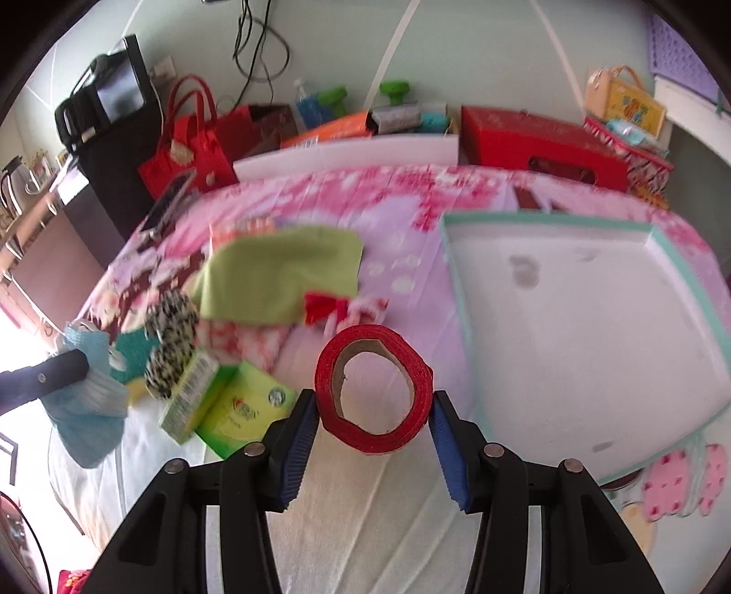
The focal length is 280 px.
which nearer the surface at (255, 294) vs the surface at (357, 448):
the surface at (357, 448)
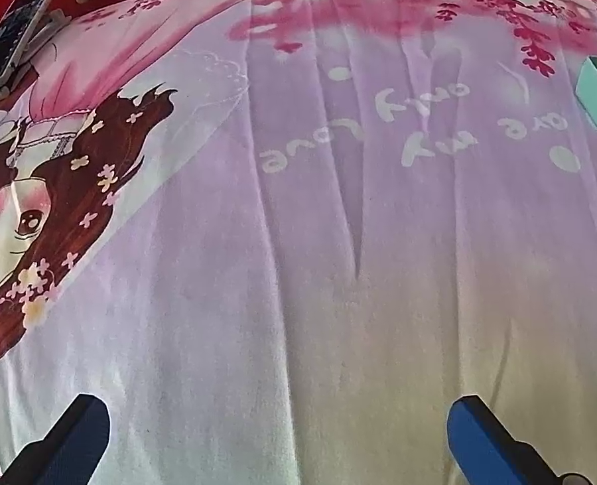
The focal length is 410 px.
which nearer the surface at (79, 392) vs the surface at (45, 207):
the surface at (79, 392)
